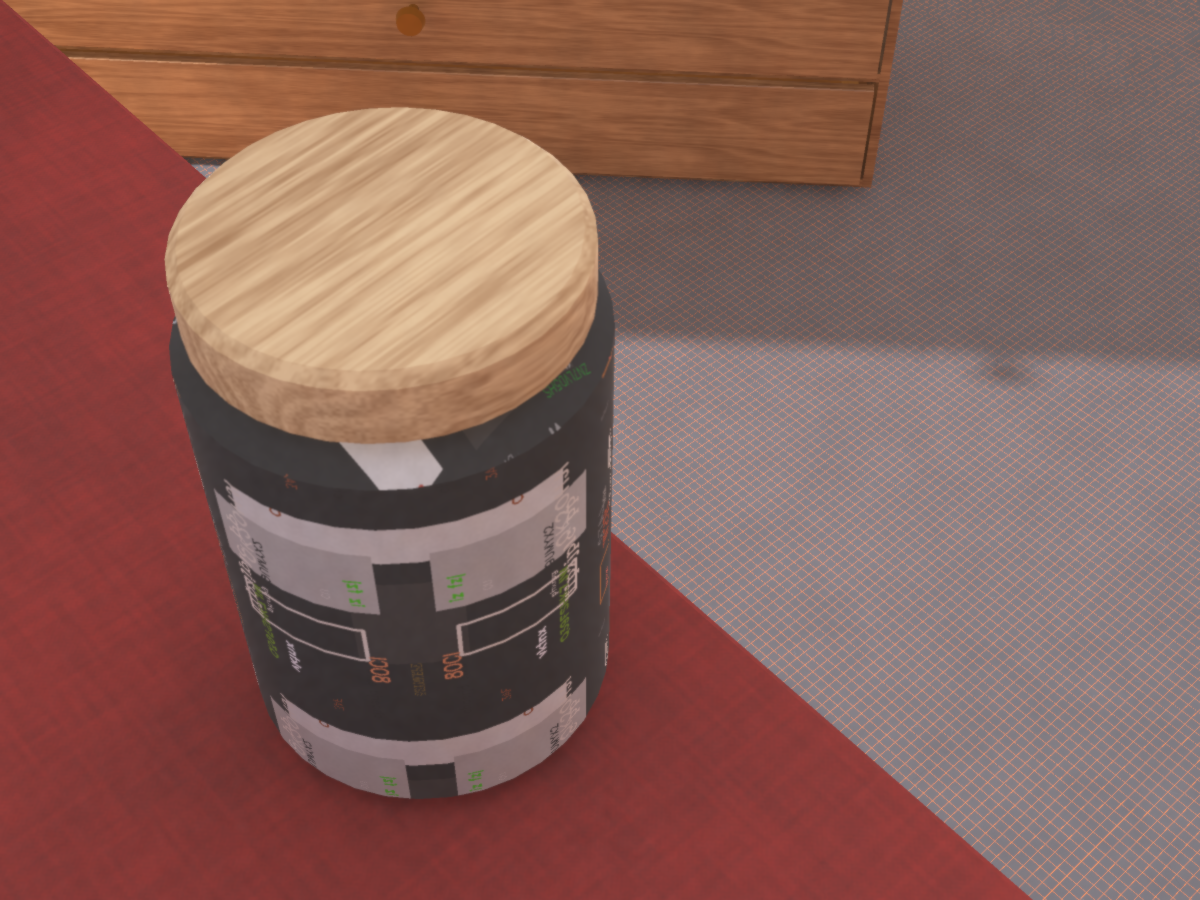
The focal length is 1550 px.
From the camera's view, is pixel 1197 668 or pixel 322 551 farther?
pixel 1197 668

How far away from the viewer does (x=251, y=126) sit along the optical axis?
5.125 ft

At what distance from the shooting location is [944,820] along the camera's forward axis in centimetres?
110.3

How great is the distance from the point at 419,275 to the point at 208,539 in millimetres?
137

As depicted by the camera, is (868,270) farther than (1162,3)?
No

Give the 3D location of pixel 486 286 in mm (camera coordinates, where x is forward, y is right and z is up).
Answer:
(229, -17, 24)

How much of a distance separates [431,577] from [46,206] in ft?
0.765

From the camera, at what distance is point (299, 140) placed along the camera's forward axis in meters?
0.252

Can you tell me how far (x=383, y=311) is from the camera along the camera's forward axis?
22.5 cm

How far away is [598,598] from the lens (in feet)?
0.940

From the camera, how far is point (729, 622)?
1218mm

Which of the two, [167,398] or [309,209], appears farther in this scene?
[167,398]

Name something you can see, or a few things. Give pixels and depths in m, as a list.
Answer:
- jar (404, 439): 0.225 m

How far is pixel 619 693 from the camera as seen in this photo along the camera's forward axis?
1.044ft

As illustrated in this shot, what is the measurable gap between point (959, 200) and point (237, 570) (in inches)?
55.24

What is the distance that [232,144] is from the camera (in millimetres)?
1580

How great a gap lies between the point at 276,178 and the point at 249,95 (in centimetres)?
135.8

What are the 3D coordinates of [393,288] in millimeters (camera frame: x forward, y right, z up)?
(228, -30, 24)
